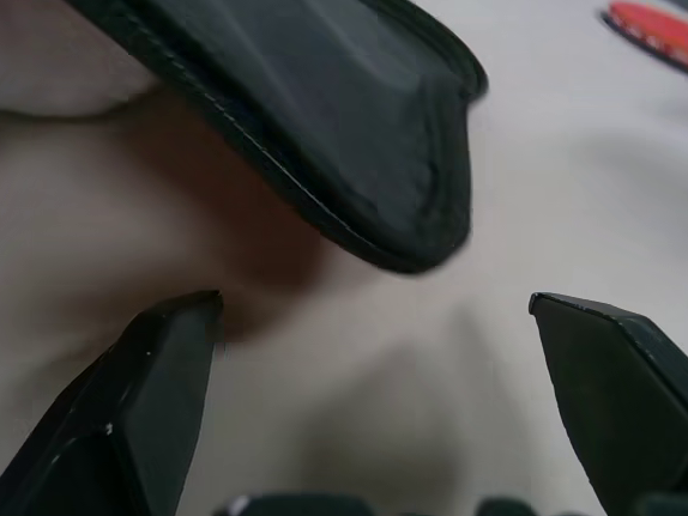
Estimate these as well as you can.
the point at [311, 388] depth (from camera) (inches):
5
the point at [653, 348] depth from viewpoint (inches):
3
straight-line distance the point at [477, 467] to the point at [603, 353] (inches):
2
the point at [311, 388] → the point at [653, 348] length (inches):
3
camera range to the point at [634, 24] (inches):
17
